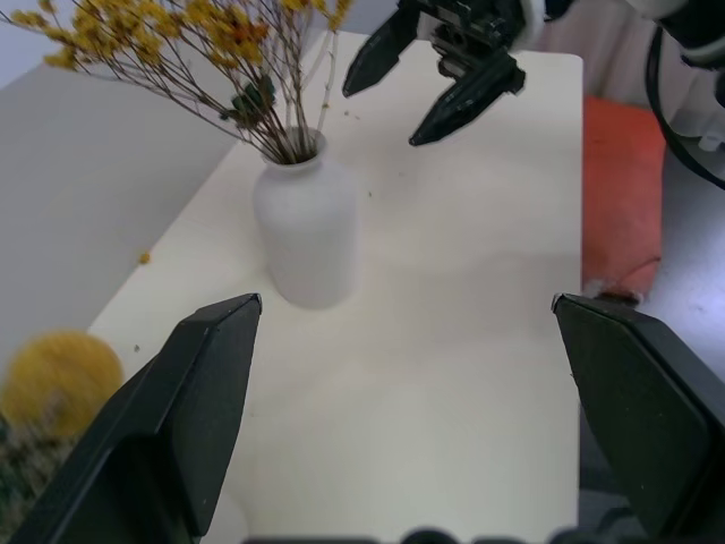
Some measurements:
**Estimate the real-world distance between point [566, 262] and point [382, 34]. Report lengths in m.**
0.251 m

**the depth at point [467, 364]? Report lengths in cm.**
34.9 cm

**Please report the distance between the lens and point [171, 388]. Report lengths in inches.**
2.5 in

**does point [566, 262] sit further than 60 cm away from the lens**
no

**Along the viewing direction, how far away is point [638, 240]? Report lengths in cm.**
104.1 cm

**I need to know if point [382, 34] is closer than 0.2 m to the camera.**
no

